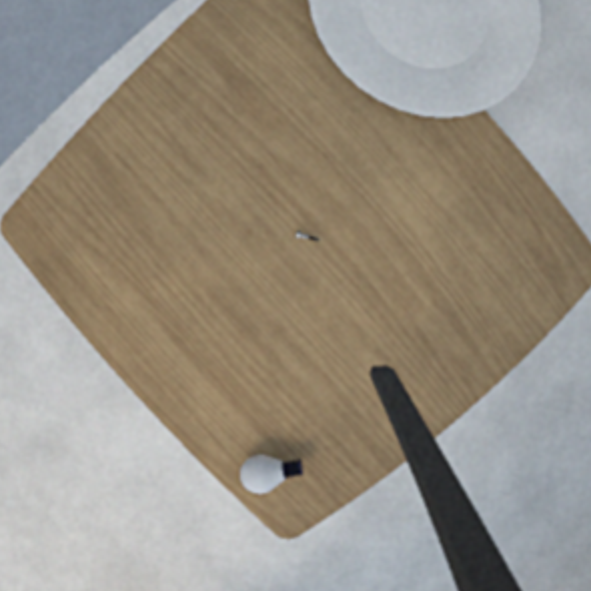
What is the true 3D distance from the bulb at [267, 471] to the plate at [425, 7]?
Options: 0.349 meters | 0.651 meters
0.349 meters
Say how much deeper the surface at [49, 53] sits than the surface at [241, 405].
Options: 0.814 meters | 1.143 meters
0.814 meters
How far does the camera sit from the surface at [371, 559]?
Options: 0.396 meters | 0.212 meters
0.396 meters
